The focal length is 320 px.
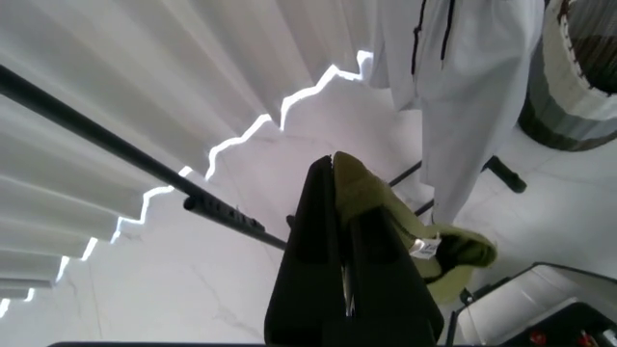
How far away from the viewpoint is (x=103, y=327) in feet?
4.29

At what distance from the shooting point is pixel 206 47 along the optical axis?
1.03m

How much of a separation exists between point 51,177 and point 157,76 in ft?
1.75

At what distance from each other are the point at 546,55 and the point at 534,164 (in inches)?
15.23

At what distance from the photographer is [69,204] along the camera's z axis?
1.22 m

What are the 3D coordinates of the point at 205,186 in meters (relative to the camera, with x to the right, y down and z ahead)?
(-0.459, 0.055, 1.431)

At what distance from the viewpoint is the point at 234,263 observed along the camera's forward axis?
124.5 cm

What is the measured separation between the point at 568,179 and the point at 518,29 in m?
1.01

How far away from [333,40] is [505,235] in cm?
96.2

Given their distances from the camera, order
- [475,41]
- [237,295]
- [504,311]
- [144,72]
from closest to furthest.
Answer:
1. [475,41]
2. [504,311]
3. [144,72]
4. [237,295]

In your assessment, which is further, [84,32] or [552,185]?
[552,185]

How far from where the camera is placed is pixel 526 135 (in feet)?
3.60

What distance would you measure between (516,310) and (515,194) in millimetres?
471

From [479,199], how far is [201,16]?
108.1 centimetres

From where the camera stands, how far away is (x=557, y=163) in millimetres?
1036

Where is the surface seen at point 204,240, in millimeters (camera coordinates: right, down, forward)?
(-430, 280, 1325)

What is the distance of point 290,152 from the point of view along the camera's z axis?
4.488 feet

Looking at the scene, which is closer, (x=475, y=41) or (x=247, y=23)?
(x=475, y=41)

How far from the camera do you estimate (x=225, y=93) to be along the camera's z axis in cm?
122.6

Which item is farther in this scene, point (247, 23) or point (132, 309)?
point (132, 309)

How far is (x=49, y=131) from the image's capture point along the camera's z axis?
3.196 ft

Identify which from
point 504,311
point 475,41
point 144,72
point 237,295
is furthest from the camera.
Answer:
point 237,295

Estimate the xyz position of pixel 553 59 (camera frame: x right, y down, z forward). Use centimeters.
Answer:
(63.3, -29.5, 78.8)
